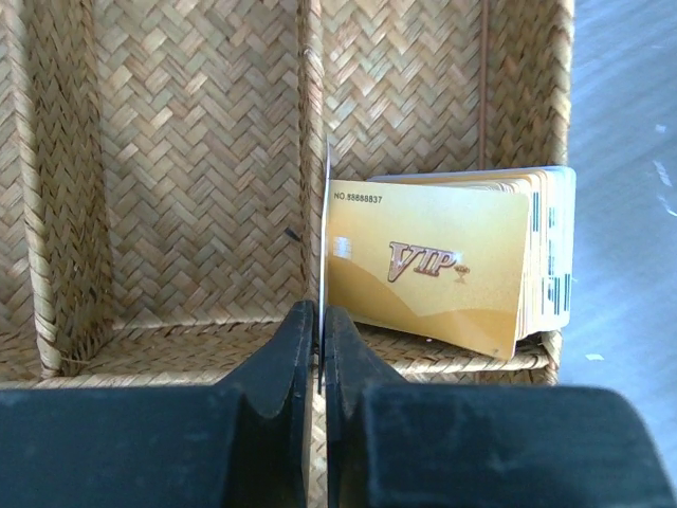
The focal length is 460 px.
lens-to-spot at pixel 87,167 distance - 17 centimetres
camera-to-spot at pixel 663,241 distance - 27 centimetres
the spot at pixel 241,139 distance from viewpoint - 19 centimetres
depth at the spot at pixel 217,303 - 20 centimetres
